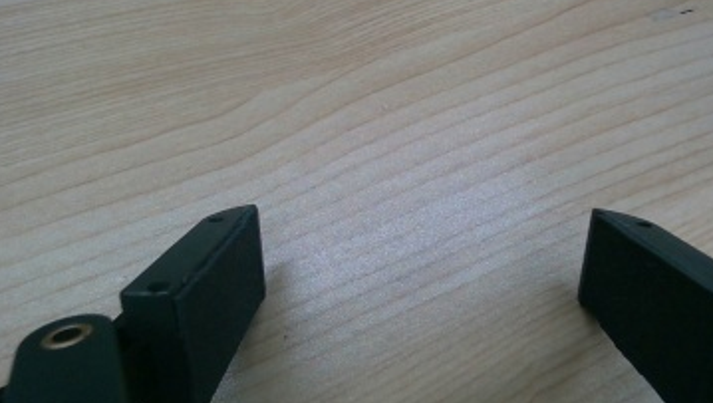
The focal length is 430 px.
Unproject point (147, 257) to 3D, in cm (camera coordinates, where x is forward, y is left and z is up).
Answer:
(11.6, 5.5, -1.5)

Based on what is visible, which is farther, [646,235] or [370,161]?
[370,161]

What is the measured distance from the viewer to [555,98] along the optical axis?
13.6cm

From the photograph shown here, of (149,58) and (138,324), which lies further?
(149,58)

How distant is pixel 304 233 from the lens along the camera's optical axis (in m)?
0.118

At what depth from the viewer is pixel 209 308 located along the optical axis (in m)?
0.071

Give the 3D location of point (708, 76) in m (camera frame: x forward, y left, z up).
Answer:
(0.137, -0.118, 0.042)

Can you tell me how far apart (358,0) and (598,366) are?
0.141 meters

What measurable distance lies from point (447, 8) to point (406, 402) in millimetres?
132

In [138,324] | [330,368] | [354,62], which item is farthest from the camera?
[354,62]

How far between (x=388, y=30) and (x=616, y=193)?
9.2 centimetres

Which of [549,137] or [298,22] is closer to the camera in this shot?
[549,137]

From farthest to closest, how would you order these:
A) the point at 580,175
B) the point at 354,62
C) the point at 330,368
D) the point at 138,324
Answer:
the point at 354,62
the point at 580,175
the point at 330,368
the point at 138,324

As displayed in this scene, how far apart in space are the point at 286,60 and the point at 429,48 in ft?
0.160

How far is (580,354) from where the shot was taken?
100 millimetres

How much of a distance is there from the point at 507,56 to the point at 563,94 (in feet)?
0.075

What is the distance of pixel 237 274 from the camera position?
0.266 ft

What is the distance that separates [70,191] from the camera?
126 mm

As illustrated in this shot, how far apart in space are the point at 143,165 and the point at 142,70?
0.125ft

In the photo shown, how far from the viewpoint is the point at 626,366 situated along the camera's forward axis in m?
0.098

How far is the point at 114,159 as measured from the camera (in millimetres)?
130

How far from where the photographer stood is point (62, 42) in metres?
0.153

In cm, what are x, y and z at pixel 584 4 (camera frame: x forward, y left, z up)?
(15.6, -8.5, 7.3)
